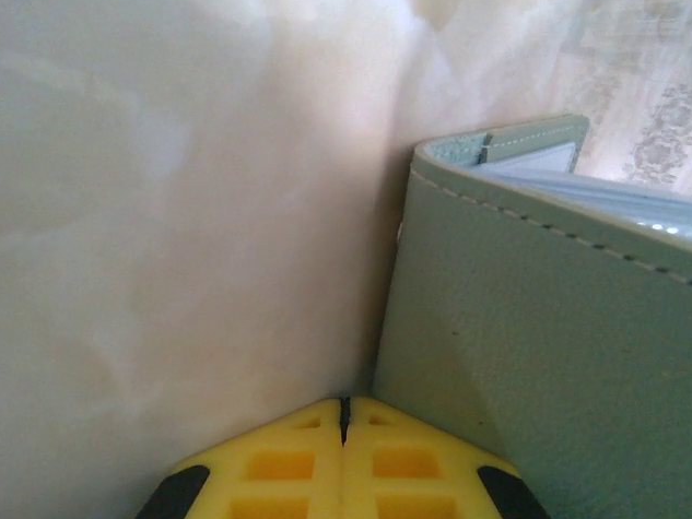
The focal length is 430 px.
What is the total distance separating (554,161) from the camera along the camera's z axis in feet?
0.361

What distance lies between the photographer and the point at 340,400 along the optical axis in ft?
0.280

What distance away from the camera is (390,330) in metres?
0.078

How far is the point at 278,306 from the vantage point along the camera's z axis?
6.5 cm

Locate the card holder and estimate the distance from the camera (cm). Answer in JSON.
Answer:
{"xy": [543, 358], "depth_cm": 5.6}

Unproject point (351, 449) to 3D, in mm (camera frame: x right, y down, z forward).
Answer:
(1, 30, 67)

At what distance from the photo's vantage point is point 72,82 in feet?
0.111

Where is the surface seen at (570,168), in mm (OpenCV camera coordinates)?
(63, -26, 122)

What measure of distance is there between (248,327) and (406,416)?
0.037m

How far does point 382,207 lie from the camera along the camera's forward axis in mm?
73

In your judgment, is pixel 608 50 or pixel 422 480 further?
pixel 608 50

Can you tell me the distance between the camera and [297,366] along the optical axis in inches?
2.99

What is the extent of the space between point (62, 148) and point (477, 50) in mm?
64

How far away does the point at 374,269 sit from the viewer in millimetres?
80

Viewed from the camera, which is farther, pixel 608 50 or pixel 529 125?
pixel 608 50

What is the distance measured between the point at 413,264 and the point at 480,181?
0.059 feet
